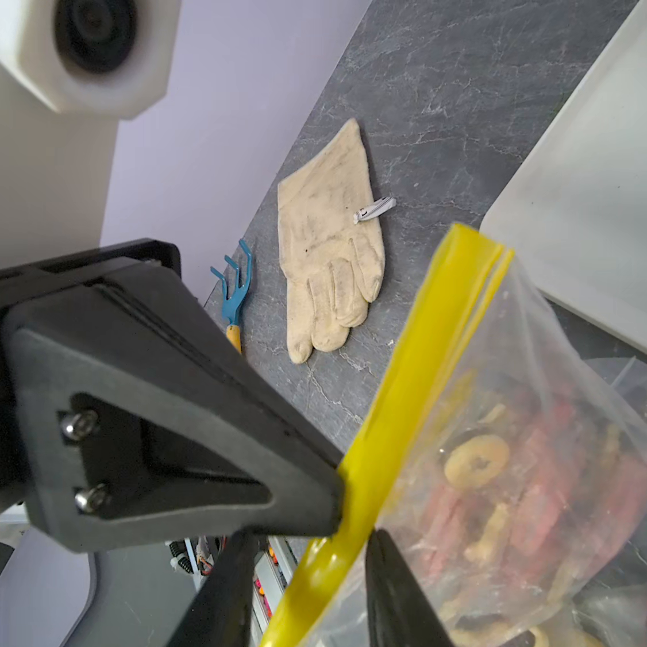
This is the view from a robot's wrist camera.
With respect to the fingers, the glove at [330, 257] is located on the right.
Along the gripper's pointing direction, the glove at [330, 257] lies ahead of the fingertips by 33cm.
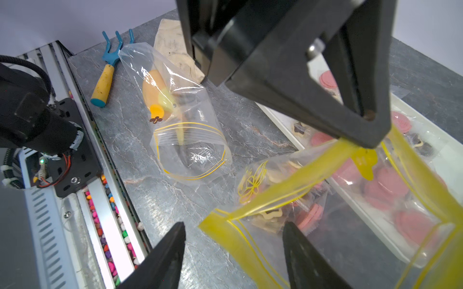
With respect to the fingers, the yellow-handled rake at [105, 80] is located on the left.
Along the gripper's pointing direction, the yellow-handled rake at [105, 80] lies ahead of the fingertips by 31cm.
